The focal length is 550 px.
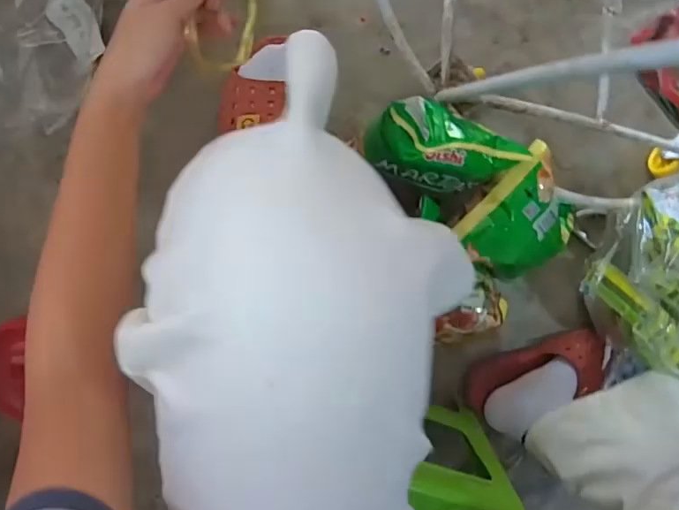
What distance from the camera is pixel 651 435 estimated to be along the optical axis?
592 millimetres

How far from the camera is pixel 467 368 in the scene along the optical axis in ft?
2.47

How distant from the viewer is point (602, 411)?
644mm

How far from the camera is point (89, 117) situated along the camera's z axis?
1.125 feet

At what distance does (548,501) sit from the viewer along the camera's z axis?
740mm

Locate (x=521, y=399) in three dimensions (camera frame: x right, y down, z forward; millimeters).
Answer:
(258, 200, 718)

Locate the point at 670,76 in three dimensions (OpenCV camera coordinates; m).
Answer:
(0.218, -0.126, 0.301)

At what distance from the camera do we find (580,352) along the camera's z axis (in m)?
0.72

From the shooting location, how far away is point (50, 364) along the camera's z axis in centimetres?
28.8

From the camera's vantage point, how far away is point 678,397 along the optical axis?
611 mm

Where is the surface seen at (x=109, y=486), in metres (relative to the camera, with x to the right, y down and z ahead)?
(-0.135, 0.130, 0.273)

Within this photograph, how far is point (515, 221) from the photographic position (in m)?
0.56
